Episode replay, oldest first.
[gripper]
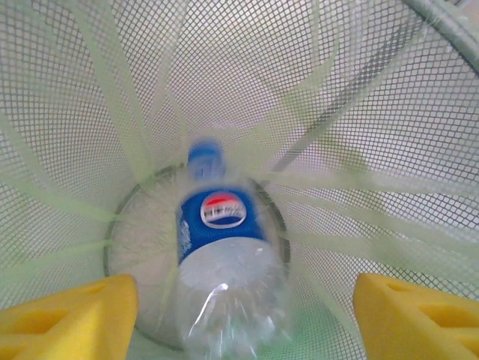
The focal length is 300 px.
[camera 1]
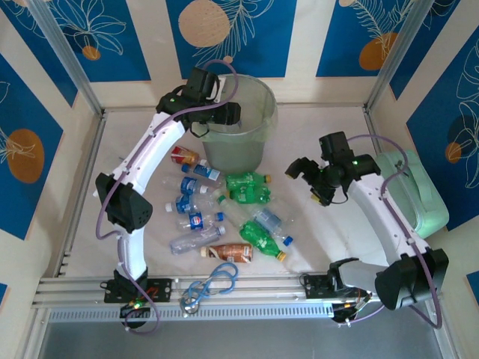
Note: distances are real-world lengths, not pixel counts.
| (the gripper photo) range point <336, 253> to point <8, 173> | 24 cm |
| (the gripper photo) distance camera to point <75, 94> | 17 cm |
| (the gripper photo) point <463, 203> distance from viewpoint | 16 cm |
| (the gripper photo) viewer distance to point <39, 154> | 16 cm |
